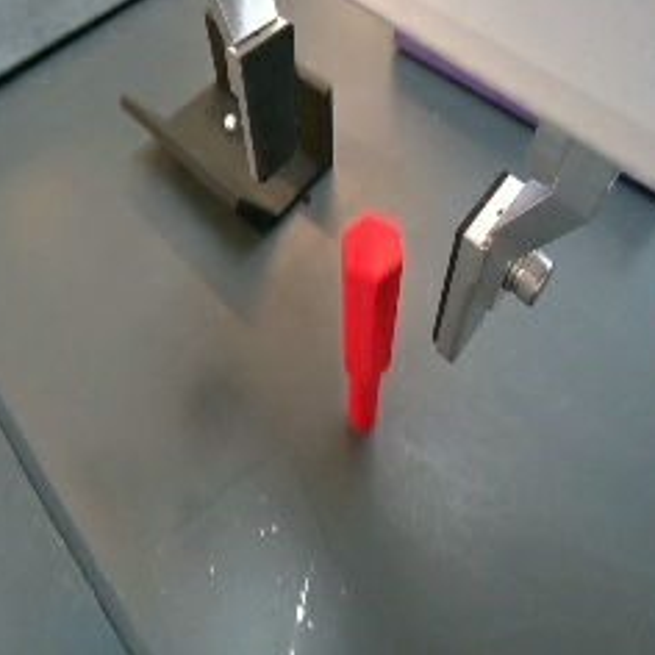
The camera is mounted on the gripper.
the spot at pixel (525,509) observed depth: 20.4 centimetres.
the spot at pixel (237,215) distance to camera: 29.2 centimetres.
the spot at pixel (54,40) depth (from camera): 38.0 centimetres.
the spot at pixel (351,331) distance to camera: 16.7 centimetres.
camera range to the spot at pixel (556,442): 21.8 centimetres.
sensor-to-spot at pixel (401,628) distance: 18.5 centimetres.
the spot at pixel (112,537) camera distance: 20.5 centimetres.
